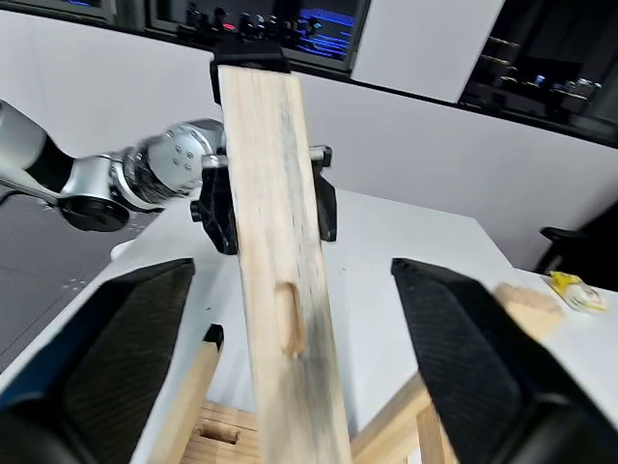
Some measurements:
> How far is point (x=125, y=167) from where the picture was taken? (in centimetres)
32.3 centimetres from the camera.
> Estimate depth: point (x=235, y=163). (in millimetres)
It's 134 millimetres away.
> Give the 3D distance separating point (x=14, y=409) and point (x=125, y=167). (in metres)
About 0.335 metres apart.
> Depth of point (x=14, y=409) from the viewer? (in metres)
Maybe 0.045 metres.
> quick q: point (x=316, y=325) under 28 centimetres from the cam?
Yes
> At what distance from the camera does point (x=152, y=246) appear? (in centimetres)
I'd estimate 49.8 centimetres.
